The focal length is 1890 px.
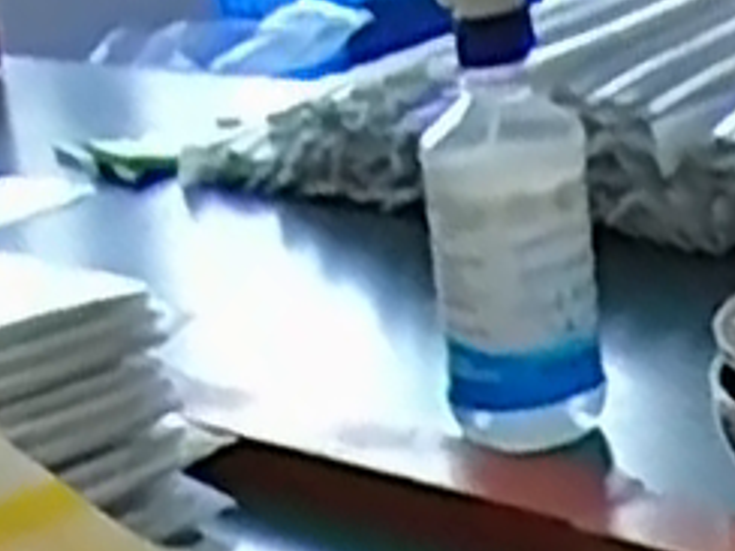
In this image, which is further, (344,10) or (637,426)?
(344,10)

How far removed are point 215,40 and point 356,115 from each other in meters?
1.521

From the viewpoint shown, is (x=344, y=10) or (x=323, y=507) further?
(x=344, y=10)

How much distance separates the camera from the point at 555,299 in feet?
2.638

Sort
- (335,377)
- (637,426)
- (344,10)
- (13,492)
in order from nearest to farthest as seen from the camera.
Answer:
(13,492) < (637,426) < (335,377) < (344,10)

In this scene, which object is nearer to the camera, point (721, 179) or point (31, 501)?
point (31, 501)

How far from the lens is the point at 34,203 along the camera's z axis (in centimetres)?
137.4

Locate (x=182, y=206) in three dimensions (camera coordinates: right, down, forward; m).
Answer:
(-0.130, -0.049, 1.321)

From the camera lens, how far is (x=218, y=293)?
4.265ft

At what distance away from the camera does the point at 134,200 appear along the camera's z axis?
1390 millimetres

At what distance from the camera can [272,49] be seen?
105.98 inches

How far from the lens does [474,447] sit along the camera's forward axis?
823mm

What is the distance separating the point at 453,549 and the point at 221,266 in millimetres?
546

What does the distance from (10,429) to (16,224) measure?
0.660 metres

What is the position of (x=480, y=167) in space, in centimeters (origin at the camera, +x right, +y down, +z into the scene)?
(4.7, -4.5, 78.7)

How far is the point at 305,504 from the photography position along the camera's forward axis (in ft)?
2.568

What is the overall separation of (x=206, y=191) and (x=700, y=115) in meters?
0.383

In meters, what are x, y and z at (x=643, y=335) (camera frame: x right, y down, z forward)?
(0.151, 0.033, 1.049)

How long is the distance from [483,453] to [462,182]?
120mm

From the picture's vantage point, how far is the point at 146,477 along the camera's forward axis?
29.84 inches

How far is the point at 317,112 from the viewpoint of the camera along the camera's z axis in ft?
4.032

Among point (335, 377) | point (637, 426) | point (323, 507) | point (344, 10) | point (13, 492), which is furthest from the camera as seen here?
point (344, 10)

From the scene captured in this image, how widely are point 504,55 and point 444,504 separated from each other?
0.621 feet
